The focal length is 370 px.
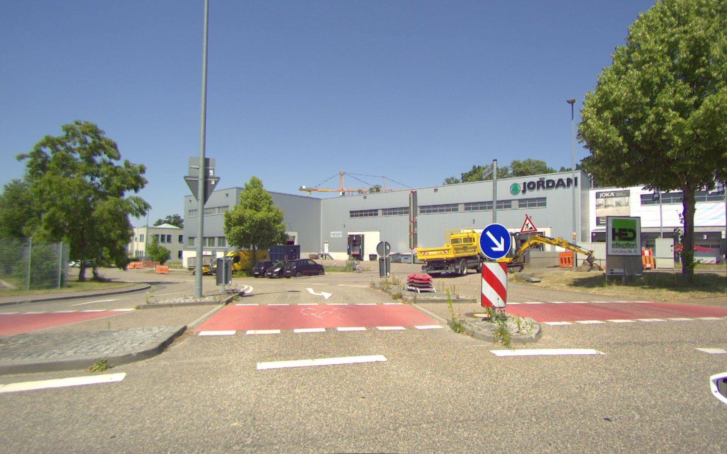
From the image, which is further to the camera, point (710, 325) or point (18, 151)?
point (18, 151)

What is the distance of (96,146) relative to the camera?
22264 millimetres

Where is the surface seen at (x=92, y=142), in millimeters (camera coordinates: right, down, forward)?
(-16185, -4984, 22089)

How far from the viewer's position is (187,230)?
227 feet

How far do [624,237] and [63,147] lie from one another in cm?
2859

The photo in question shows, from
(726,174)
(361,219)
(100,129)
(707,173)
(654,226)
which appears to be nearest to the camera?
(726,174)

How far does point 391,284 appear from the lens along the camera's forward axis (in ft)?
40.6

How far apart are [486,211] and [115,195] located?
140ft

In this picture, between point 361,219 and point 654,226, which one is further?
point 361,219

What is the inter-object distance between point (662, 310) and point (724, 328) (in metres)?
2.01

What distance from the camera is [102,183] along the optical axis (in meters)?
24.1

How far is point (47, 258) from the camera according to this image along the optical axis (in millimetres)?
17237

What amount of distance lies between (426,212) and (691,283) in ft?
147

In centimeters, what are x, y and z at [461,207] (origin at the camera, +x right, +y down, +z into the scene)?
(1365, -304, 5329)

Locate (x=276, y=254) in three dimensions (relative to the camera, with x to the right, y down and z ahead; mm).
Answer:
(-12534, 3325, 52150)

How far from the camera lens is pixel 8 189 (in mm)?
30456

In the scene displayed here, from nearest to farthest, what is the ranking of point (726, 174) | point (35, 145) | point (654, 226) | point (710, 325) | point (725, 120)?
1. point (710, 325)
2. point (725, 120)
3. point (726, 174)
4. point (35, 145)
5. point (654, 226)

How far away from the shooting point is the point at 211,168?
9114mm

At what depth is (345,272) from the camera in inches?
1185

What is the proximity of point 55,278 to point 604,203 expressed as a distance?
53.0 meters

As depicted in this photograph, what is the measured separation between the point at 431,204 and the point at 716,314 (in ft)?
162

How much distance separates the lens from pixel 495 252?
646 cm

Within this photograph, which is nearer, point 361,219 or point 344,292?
point 344,292
